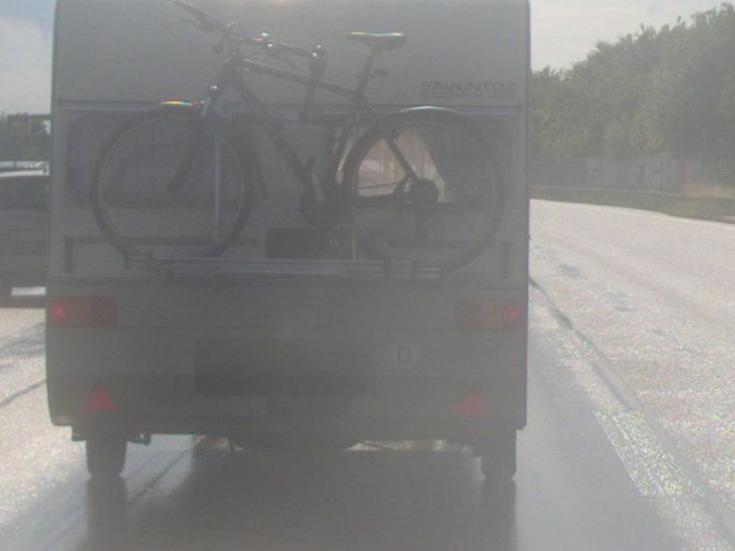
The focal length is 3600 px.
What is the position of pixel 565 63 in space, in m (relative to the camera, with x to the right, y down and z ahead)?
(0.87, -0.93, 15.87)

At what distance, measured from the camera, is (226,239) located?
15.7 metres

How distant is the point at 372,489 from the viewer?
16.0 metres

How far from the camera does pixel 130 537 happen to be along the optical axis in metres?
15.8

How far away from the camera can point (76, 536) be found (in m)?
15.1

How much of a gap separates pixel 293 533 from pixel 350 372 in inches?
32.0

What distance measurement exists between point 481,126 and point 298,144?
81 cm

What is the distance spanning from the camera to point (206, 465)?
1577cm

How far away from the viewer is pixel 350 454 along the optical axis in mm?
16018

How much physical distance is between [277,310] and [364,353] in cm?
43

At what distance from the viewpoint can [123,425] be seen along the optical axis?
52.0 feet

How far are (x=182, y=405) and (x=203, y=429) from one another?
0.17m

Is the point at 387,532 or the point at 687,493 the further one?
the point at 687,493

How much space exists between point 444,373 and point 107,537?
1642 millimetres

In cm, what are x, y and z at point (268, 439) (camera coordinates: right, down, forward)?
(-45, 74, 1627)

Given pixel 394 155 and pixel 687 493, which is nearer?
pixel 394 155

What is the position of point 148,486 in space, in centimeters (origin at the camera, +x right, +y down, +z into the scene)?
(-99, 95, 1628)

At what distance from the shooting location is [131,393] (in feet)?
51.4

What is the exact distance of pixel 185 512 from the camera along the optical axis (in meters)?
16.0

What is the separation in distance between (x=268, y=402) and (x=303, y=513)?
52 centimetres
